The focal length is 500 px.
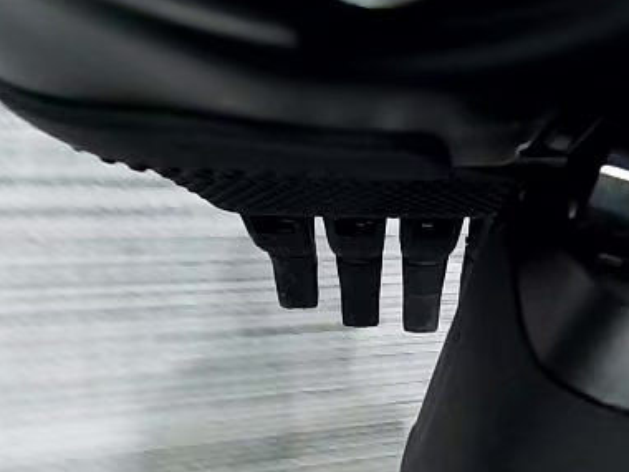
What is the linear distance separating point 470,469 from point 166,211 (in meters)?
0.548

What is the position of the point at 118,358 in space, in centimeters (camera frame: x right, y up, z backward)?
(-19.9, -12.9, -55.1)

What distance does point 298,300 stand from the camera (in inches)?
7.46

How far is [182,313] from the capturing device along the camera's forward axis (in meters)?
0.560

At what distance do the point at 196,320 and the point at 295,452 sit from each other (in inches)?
7.01

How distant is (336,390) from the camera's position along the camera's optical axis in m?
0.549

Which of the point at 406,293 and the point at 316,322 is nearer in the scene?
the point at 406,293

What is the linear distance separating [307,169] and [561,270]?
0.036 metres

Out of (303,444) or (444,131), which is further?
(303,444)

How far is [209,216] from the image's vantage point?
22.84 inches

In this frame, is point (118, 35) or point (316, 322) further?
point (316, 322)

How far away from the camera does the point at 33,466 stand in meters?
0.531

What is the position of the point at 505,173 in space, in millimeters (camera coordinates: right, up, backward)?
(24, 8, -63)

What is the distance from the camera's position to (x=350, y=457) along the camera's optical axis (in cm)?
53.6

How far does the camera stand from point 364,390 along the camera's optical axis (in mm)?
551

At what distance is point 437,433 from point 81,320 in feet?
1.811

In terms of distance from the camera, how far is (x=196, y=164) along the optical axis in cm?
7.3
